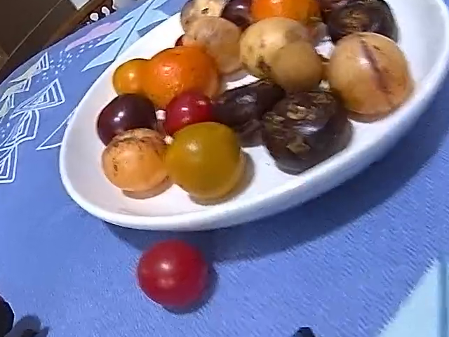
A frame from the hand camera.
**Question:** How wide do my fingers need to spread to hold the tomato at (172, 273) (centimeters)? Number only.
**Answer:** 3.1

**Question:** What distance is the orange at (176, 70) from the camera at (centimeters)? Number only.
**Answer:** 25.4

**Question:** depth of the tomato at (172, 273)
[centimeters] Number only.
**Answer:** 18.0

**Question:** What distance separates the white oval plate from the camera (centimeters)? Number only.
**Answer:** 18.9

